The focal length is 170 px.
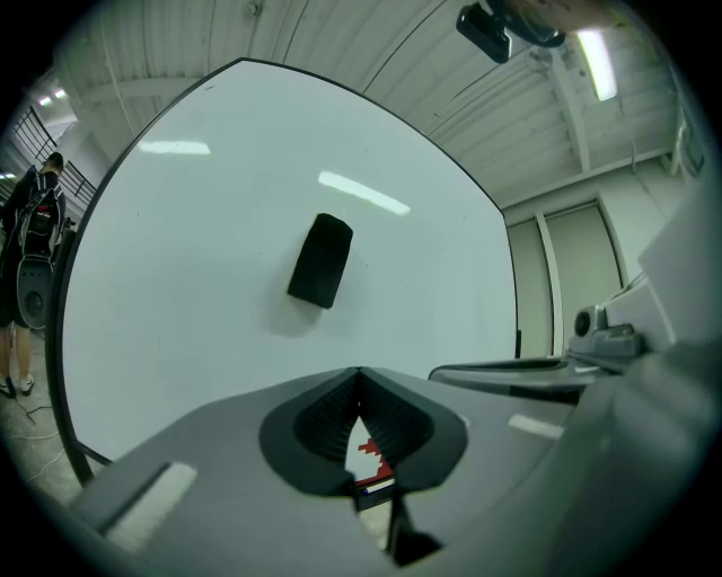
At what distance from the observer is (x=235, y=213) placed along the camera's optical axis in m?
0.166

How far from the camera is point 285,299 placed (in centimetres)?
18.4

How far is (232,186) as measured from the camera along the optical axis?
6.51 inches

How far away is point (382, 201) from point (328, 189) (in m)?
0.098

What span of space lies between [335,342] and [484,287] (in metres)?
0.430

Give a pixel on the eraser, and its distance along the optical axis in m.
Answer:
(320,260), 0.198 m

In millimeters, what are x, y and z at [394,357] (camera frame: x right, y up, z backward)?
(49, -105, -243)

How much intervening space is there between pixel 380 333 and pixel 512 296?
0.623 metres

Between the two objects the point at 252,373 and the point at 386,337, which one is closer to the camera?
the point at 252,373

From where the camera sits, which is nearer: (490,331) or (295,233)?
(295,233)

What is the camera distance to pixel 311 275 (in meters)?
0.194

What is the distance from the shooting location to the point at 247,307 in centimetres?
16.3

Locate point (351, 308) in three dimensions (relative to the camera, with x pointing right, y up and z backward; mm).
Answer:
(-13, -27, -222)

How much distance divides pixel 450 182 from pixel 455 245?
0.716 feet

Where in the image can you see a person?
(23, 221)

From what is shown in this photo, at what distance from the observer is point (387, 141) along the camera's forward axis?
0.315 m

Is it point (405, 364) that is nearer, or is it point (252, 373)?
point (252, 373)

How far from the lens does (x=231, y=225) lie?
0.535 feet

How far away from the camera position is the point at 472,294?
372 millimetres
